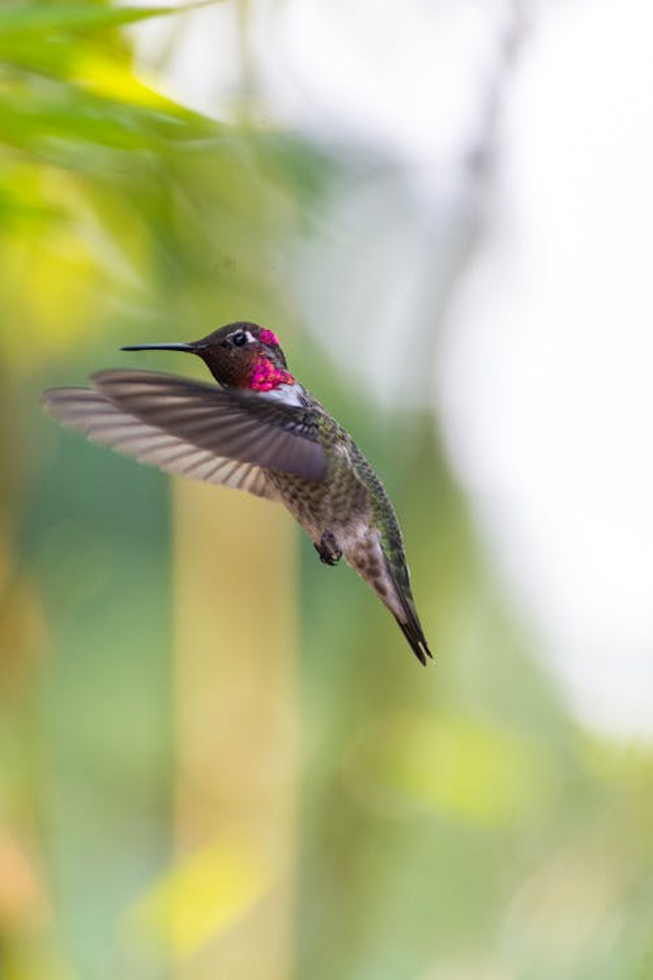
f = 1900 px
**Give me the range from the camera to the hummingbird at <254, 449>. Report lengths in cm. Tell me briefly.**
Estimated at 37.8 cm.

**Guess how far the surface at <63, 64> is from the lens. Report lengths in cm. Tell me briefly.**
52.6 cm or so.

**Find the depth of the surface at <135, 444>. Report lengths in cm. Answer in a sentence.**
It's about 36.7 cm away.

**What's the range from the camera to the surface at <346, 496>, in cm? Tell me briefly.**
Depth: 43.6 cm.

